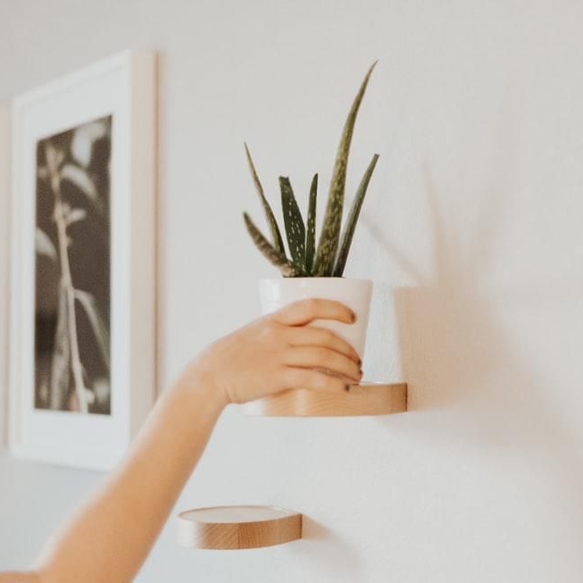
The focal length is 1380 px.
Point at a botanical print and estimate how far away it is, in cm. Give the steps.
Position in the image: (72, 269)
Endpoints: (70, 408), (78, 127)
Apparent size = sqrt((78 - 70)^2 + (408 - 127)^2) = 281 px
Physical size ≈ 32.3 cm
Depth = focal length * physical size / apparent size = 1380 * 32.3 / 281 = 158.6 cm
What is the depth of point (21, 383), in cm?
169.4
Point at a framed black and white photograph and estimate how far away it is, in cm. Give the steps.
Position in the image: (85, 262)
Endpoints: (74, 465), (95, 65)
Apparent size = sqrt((95 - 74)^2 + (465 - 65)^2) = 401 px
Physical size ≈ 45.2 cm
Depth = focal length * physical size / apparent size = 1380 * 45.2 / 401 = 155.6 cm
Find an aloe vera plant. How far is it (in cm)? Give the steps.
Position in the image: (306, 228)
Endpoints: (285, 276), (374, 63)
Apparent size = sqrt((374 - 285)^2 + (276 - 63)^2) = 231 px
Physical size ≈ 19.3 cm
Depth = focal length * physical size / apparent size = 1380 * 19.3 / 231 = 115.3 cm
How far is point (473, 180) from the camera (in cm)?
115.5
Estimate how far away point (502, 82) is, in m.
1.14
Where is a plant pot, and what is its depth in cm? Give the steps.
Position in the image: (327, 292)
Endpoints: (259, 282), (368, 314)
Apparent size = sqrt((368 - 259)^2 + (314 - 282)^2) = 114 px
Physical size ≈ 9.3 cm
Depth = focal length * physical size / apparent size = 1380 * 9.3 / 114 = 112.6 cm
